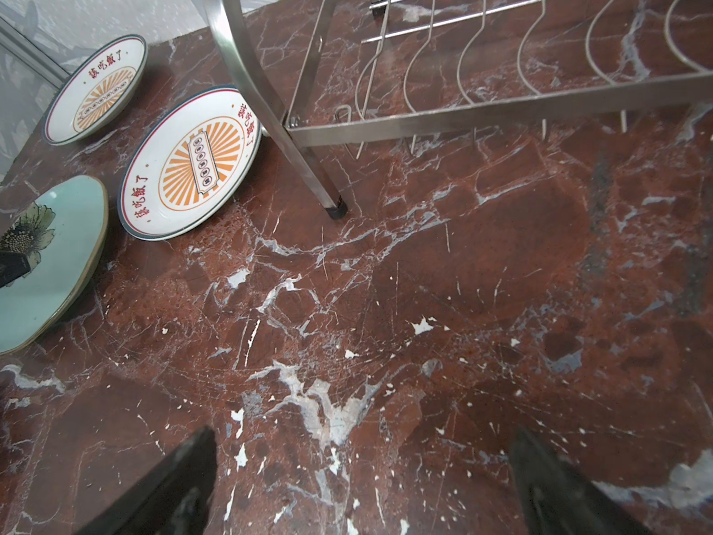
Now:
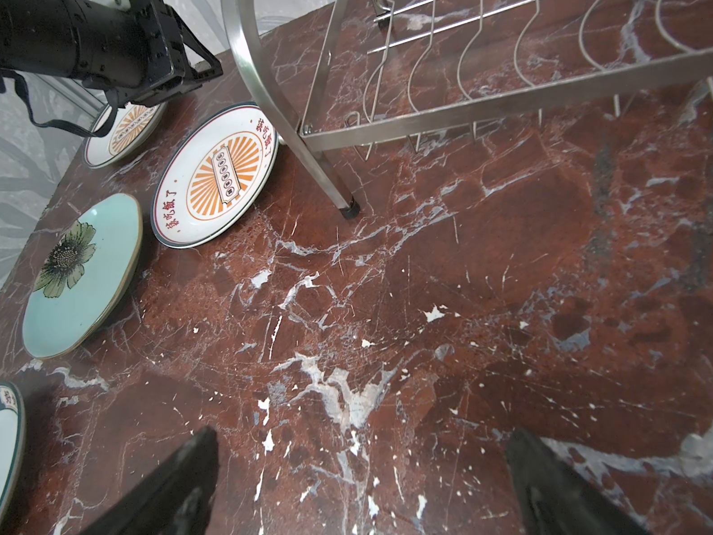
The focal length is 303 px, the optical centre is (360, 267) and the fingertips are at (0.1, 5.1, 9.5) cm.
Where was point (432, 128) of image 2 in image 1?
[429, 131]
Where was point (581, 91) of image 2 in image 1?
[587, 103]
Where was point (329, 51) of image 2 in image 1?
[320, 37]
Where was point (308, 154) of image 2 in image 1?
[293, 147]
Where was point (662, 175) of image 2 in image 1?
[659, 194]
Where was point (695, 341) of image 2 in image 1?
[687, 367]
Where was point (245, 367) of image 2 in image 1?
[218, 374]
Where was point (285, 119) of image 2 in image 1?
[269, 108]
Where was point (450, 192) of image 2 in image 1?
[442, 197]
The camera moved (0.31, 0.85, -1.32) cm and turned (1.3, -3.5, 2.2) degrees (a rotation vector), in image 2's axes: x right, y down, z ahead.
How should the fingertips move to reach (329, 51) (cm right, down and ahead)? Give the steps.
Same point in image 1: (320, 37)
Lens distortion: small
Without the rotation = (320, 37) rotated by (-1.3, 3.5, -2.2) degrees = (331, 50)
Shift in x = 331 - 329 = 2 px, too small to triangulate
Depth ≈ 21.6 cm
Right of the camera ≈ -2.2 cm
Down from the camera ≈ -14.4 cm
Offset = (right, down, depth) - fingertips = (-2.2, -14.4, 21.6) - (0.1, 5.1, 9.5) = (-2.3, -19.5, 12.1) cm
Would closing now pinch that exact spot? no
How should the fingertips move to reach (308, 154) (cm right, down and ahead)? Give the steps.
Same point in image 1: (293, 147)
Lens distortion: small
Without the rotation = (293, 147) rotated by (-1.3, 3.5, -2.2) degrees = (308, 158)
Shift in y = 158 - 154 = 4 px, too small to triangulate
Depth ≈ 19.7 cm
Right of the camera ≈ -3.4 cm
Down from the camera ≈ -6.9 cm
Offset = (right, down, depth) - fingertips = (-3.4, -6.9, 19.7) - (0.1, 5.1, 9.5) = (-3.5, -12.0, 10.2) cm
Would closing now pinch that exact spot? no
